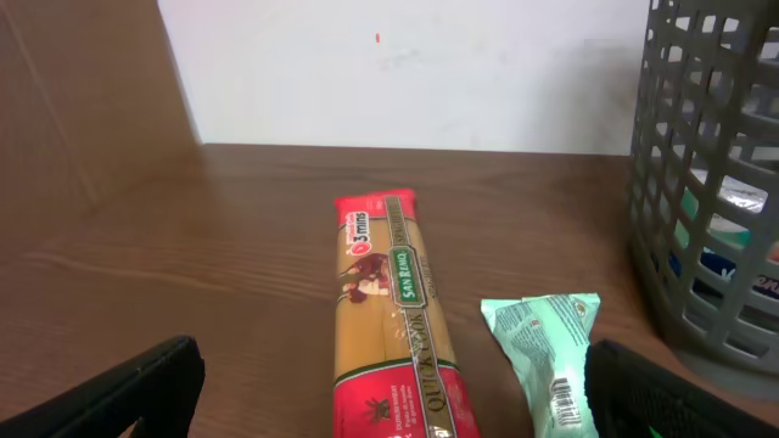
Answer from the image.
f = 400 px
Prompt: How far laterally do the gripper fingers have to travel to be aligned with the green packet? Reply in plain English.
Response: Roughly 10 centimeters to the right.

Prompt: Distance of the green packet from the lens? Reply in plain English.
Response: The depth is 26 centimeters.

